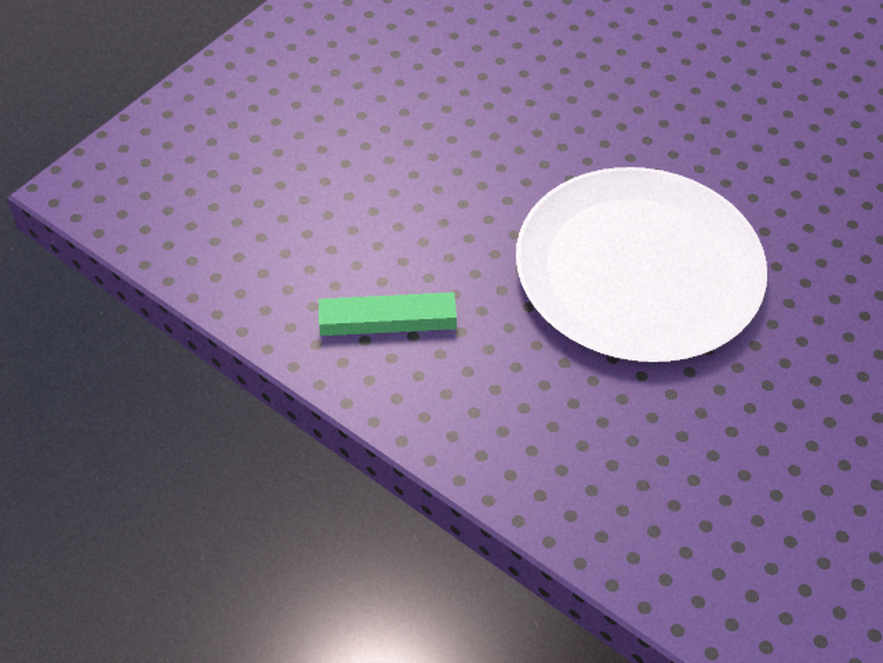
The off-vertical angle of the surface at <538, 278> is 66 degrees.
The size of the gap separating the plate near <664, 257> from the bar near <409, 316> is 0.04 m.
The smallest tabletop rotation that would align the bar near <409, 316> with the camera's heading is 84 degrees.
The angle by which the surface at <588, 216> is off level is 1 degree.
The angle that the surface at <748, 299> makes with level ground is 28 degrees.
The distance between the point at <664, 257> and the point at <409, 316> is 0.14 m.
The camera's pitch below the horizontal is 54 degrees.
